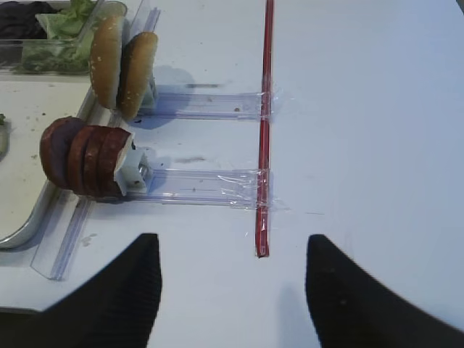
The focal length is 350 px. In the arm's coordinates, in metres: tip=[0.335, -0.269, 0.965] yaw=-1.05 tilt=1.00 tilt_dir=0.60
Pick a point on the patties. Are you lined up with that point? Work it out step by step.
Patties: at (84, 159)
Going straight down, the gripper lands at: (261, 345)
Offset right in the picture ~ -0.138 m
Offset up in the picture ~ 0.131 m
Picture right, in the arm's axes = (cos(yaw), sin(yaw)) = (cos(-1.05), sin(-1.05)) = (0.498, -0.867)
Picture up, in the arm's axes = (-sin(yaw), cos(yaw)) = (0.867, 0.498)
Move = offset right * picture right + offset up * picture up = -0.138 * (0.498, -0.867) + 0.131 * (0.867, 0.498) = (0.045, 0.185) m
Target = tip + move = (0.335, -0.269) + (0.045, 0.185) = (0.380, -0.084) m
Distance to move = sqrt(0.045**2 + 0.185**2) = 0.190 m
Lined up (within 0.02 m)? 0.190 >= 0.02, so no
